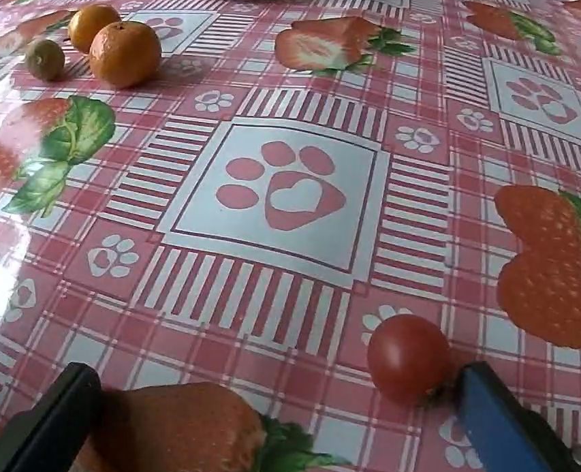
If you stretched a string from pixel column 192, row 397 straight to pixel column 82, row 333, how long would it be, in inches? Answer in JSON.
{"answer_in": 1.7}
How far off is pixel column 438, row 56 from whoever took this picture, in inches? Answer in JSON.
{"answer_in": 8.9}
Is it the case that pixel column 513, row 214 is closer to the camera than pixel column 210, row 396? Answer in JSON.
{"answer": false}
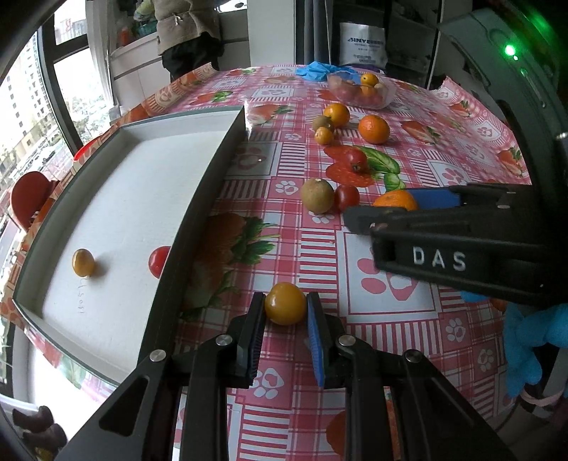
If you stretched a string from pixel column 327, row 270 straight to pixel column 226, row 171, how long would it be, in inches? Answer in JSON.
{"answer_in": 5.2}
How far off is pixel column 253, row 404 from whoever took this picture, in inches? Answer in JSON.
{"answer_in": 3.6}
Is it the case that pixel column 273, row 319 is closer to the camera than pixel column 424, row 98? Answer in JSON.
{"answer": true}
